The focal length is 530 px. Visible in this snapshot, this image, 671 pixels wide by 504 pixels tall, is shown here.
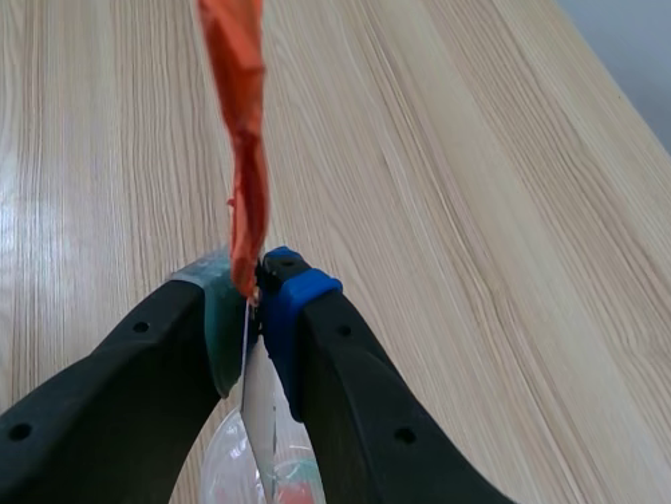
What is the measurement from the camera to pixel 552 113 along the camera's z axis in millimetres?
520

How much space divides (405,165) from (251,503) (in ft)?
0.98

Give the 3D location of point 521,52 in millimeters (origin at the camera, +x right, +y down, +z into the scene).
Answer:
(196, -210, 561)

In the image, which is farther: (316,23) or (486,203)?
(316,23)

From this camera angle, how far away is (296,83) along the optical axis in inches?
20.12

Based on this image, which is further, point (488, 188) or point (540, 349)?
point (488, 188)

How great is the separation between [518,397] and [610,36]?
640 millimetres

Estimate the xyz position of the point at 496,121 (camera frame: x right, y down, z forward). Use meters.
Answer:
(0.153, -0.125, 0.508)

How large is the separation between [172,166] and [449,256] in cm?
24.7

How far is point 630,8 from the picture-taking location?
737mm

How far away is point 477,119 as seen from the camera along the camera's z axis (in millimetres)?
507

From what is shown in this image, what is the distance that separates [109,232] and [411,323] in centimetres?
25.0

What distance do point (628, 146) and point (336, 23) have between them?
1.038ft

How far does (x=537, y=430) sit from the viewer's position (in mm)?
366

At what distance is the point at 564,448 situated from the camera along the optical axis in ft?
1.19

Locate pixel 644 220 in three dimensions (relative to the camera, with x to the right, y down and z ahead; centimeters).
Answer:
(26.8, -2.7, 46.4)

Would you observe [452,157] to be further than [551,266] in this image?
Yes

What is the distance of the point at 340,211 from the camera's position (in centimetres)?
44.2

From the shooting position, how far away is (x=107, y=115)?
473mm

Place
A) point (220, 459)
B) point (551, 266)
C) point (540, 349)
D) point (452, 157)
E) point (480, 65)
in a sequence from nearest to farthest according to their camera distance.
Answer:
point (220, 459) → point (540, 349) → point (551, 266) → point (452, 157) → point (480, 65)

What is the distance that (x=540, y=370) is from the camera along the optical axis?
1.274 feet

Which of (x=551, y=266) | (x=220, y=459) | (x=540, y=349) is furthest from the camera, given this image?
(x=551, y=266)

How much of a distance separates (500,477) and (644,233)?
252mm
